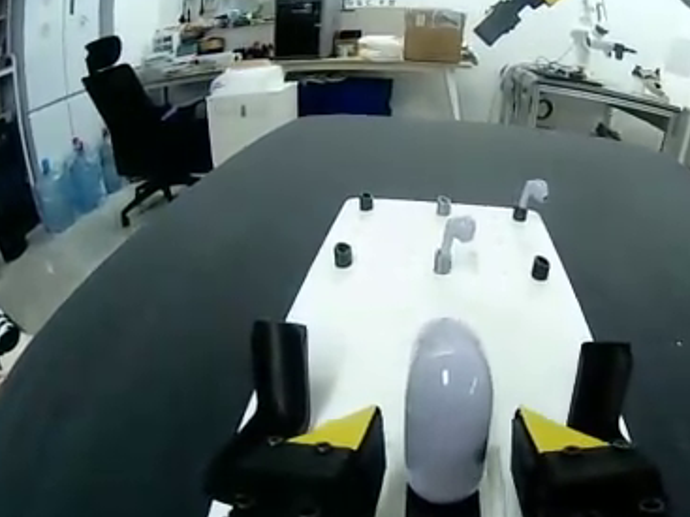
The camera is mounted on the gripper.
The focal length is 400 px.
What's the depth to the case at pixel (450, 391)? about 3.7 inches
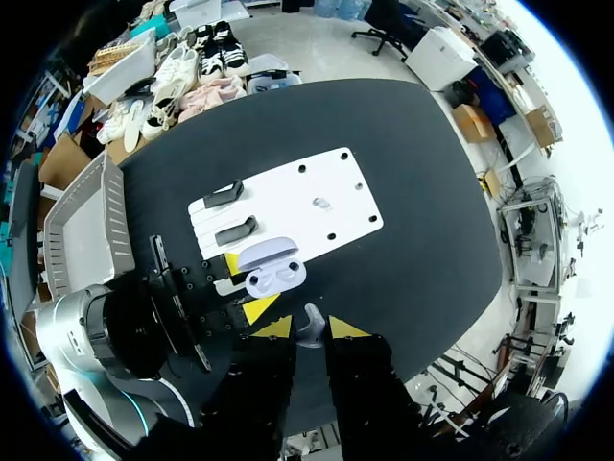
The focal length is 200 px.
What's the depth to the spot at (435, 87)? about 52.2 inches
